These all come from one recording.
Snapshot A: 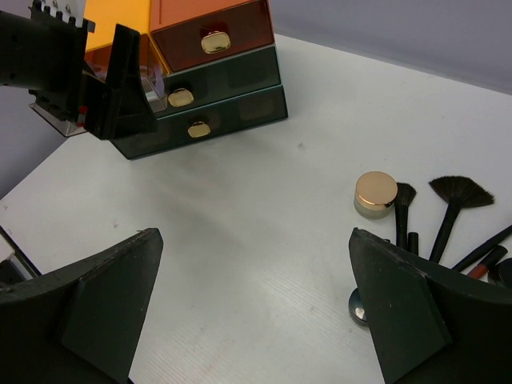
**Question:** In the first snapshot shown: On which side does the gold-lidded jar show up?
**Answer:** right

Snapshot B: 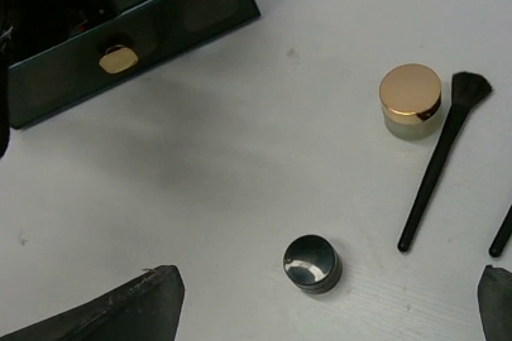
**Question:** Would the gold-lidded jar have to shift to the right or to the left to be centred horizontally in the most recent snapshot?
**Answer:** left

